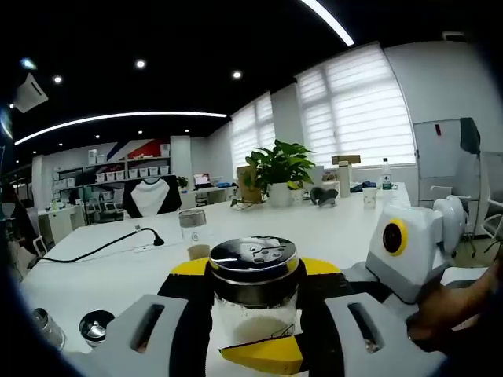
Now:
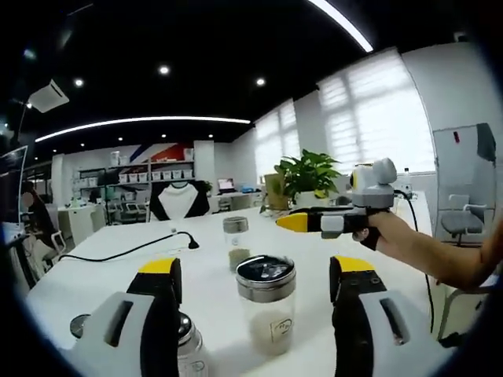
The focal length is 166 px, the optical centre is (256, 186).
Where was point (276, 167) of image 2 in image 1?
[247, 159]
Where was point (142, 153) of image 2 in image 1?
[119, 150]
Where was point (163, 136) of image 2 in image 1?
[140, 132]
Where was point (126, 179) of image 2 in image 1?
[104, 178]
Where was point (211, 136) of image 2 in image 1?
[187, 131]
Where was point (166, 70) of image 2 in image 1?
[142, 64]
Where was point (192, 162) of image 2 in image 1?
[169, 158]
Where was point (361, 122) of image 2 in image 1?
[339, 114]
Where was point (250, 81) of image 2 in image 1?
[226, 75]
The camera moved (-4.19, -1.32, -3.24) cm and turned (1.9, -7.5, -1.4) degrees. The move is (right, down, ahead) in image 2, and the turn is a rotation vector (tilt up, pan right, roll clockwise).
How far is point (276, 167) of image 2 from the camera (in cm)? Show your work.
Same point in image 1: (247, 159)
Lens distortion: small
Corrected for the turn = (247, 159) rotated by (-1.9, 7.5, 1.4) degrees = (269, 165)
Disparity in x = 269 − 276 = -7 px, too small to triangulate
Depth ≈ 100.2 cm
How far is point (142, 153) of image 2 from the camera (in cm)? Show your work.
Same point in image 1: (119, 150)
Lens distortion: too large to triangulate
Depth ≈ 427.0 cm
